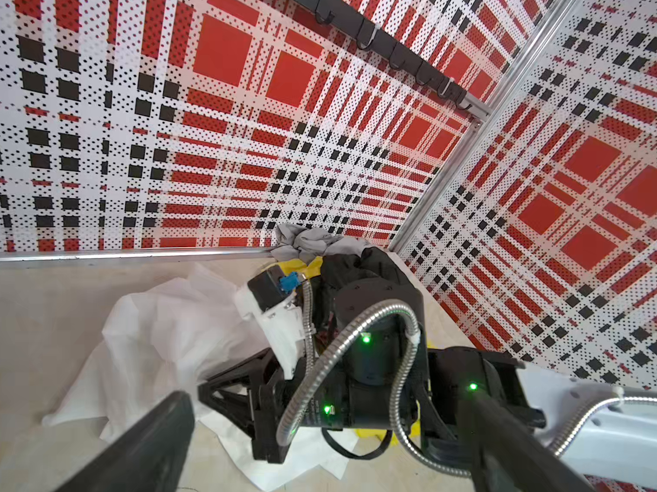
Which one is closer up, the point at (600, 211) or the point at (24, 255)? Reply in plain English.
Between the point at (600, 211) and the point at (24, 255), the lens is nearest to the point at (24, 255).

What's the camera-distance offset of the point at (505, 130) beyond the point at (24, 357)? Measure in cm. Reply in plain English.
In this image, the point at (505, 130) is behind the point at (24, 357) by roughly 42.7 centimeters.

what is distance between the point at (190, 73) and the point at (600, 211)
Measure in cm. Reply in plain English.
Between the point at (190, 73) and the point at (600, 211), the distance is 83.0 centimeters.

